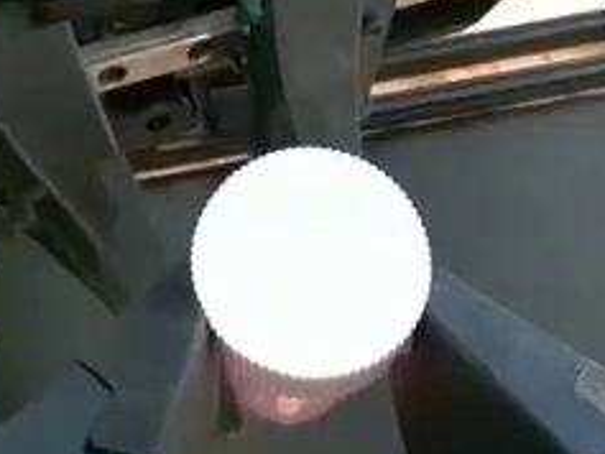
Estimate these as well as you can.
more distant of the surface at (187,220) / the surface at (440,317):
surface at (187,220)
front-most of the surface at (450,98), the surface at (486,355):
surface at (486,355)
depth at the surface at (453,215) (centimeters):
60.3
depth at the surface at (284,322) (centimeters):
8.8
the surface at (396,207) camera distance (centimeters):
9.4
